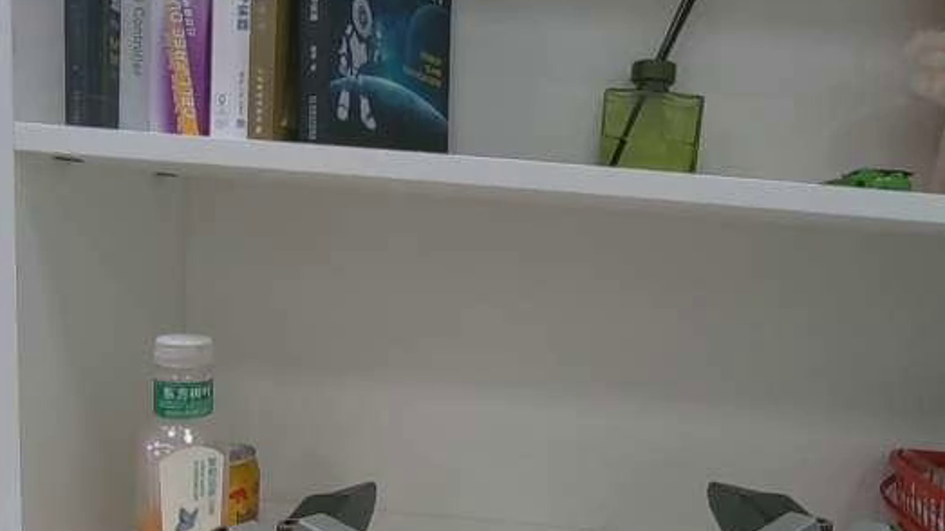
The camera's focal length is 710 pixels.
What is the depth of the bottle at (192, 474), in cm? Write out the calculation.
Real size: about 5.8 cm
Endpoints: (138, 474), (224, 474)
Size in pixels = 224 - 138 = 86 px
Depth = focal length * real size / size in pixels = 710 * 5.8 / 86 = 47.9 cm
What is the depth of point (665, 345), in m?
0.705
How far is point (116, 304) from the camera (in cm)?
59.5
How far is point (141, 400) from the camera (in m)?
0.652
